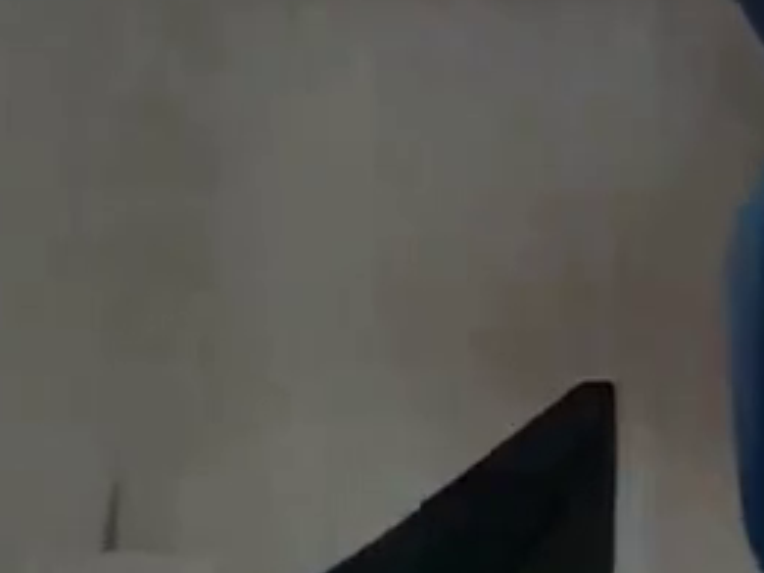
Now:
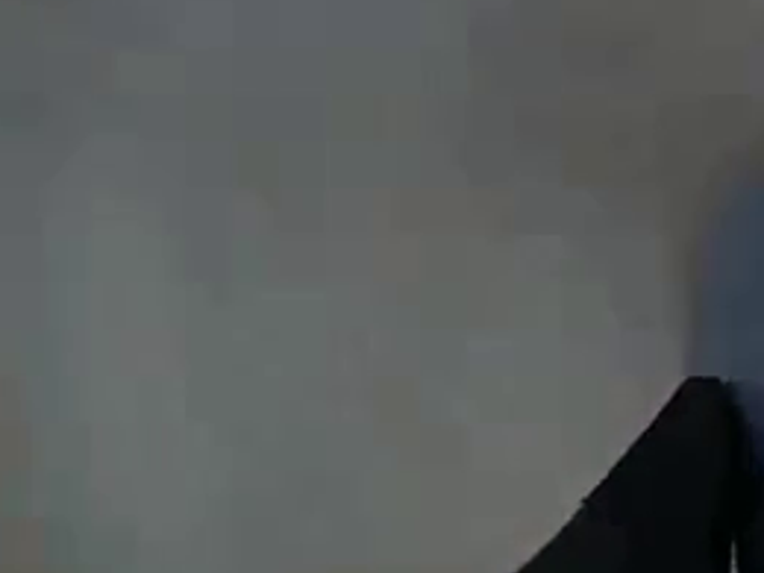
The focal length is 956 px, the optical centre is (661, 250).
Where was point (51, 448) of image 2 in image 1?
out of view
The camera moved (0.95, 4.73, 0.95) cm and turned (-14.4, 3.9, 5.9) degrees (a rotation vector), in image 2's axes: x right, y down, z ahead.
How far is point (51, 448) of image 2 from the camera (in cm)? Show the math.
Same point in image 1: out of view, so can't triangulate
Depth: about 20.4 cm
